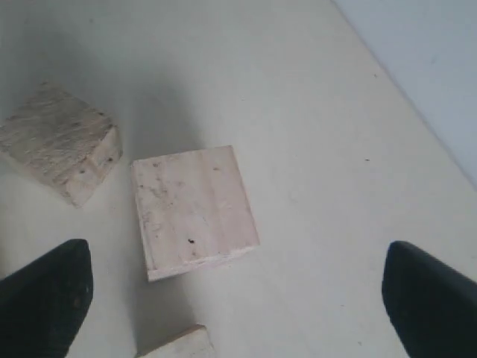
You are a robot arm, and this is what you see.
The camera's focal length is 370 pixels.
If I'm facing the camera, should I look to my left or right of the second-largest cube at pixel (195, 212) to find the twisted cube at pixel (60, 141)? Right
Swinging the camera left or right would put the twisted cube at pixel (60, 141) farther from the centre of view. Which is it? Right
